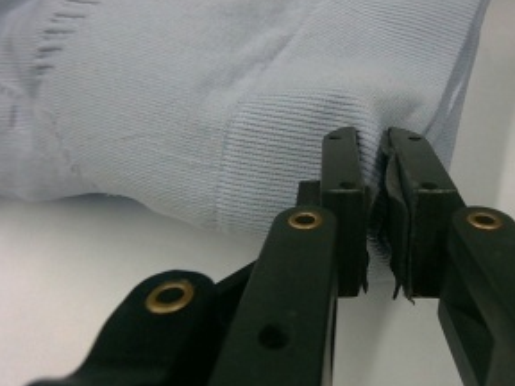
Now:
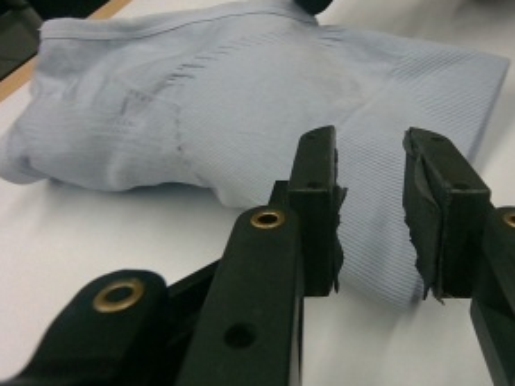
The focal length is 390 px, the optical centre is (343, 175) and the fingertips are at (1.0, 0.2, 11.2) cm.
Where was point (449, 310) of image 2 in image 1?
[419, 309]
